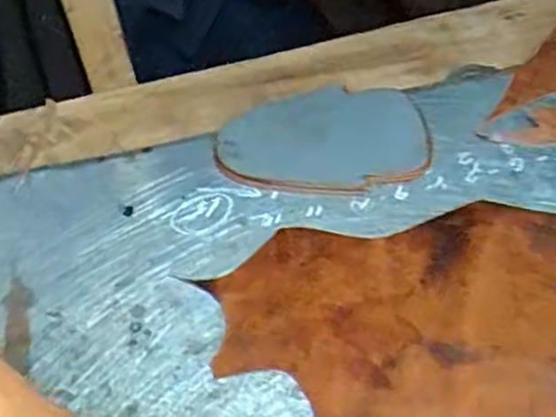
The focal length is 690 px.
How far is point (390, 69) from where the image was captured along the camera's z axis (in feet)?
1.904

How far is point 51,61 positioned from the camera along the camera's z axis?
1.824ft

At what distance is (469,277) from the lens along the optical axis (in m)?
0.444

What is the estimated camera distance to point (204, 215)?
49.0 cm

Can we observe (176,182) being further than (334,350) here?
Yes

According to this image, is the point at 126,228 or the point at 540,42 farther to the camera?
the point at 540,42

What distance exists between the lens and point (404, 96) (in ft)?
1.730

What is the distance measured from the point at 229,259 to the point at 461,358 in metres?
0.162

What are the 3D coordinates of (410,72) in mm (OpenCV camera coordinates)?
(109, -113, 574)

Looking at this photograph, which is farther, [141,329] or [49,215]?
[49,215]

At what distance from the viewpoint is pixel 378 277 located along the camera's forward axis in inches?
17.59

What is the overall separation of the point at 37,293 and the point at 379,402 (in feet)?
0.761

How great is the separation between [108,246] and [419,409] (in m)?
0.232

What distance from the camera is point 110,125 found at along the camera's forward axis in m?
0.560

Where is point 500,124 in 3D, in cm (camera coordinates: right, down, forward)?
(17.0, -6.4, 53.1)

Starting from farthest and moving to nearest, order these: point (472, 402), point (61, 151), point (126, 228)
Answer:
1. point (61, 151)
2. point (126, 228)
3. point (472, 402)

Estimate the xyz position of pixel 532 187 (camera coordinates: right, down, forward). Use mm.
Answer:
(180, -15, 492)

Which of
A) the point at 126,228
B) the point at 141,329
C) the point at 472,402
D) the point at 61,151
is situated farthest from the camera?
the point at 61,151

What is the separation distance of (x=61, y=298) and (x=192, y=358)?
3.99 inches

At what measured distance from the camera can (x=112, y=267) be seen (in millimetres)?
465

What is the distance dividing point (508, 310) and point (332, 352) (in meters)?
0.110

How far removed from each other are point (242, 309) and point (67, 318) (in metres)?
0.113

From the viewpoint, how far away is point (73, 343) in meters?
0.428
